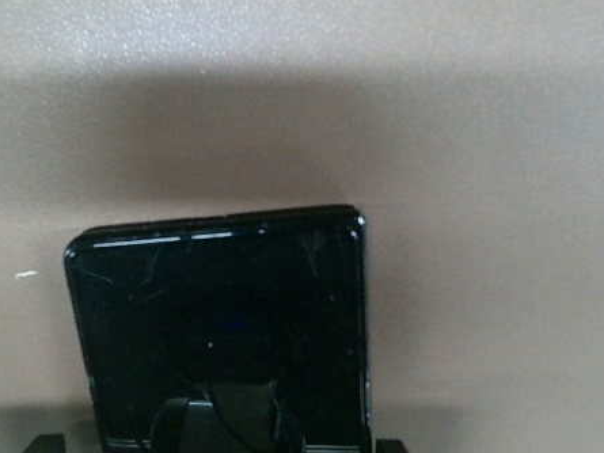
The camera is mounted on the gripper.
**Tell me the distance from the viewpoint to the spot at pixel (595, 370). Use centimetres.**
14.8 centimetres

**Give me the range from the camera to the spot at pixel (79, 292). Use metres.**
0.117 metres

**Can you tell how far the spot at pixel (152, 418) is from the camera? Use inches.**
5.0 inches

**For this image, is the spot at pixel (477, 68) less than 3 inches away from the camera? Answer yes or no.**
no

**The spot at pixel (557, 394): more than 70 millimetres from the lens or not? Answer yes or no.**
yes

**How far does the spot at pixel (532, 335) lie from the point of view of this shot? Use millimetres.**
144 millimetres

